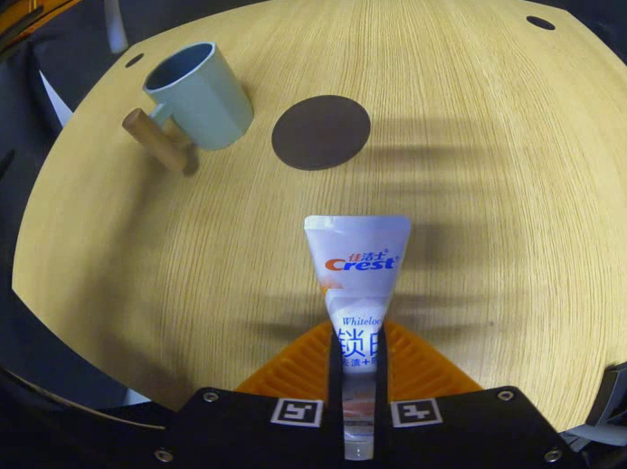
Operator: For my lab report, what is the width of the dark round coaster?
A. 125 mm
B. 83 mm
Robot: B. 83 mm
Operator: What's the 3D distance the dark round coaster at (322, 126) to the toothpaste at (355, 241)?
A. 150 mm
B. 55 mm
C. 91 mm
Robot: A. 150 mm
